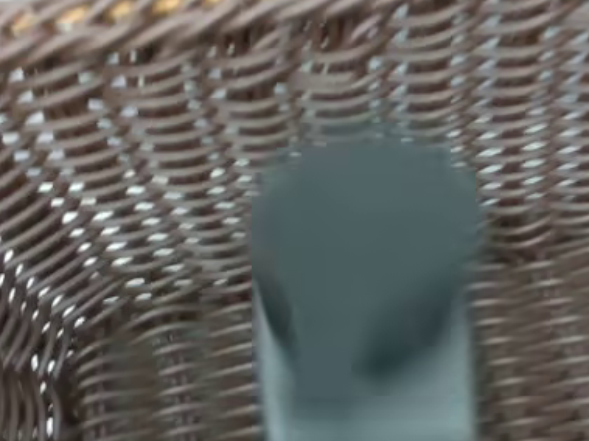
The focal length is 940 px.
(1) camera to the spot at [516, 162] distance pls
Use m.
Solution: roughly 0.246m
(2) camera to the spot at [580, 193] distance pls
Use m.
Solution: roughly 0.256m
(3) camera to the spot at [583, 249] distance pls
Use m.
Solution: roughly 0.265m
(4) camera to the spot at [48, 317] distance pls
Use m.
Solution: roughly 0.258m
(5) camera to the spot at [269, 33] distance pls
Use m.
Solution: roughly 0.210m
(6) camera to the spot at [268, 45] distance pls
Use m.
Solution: roughly 0.212m
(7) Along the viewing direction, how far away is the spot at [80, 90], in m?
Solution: roughly 0.217m
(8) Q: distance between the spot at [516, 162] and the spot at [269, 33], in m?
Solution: roughly 0.077m
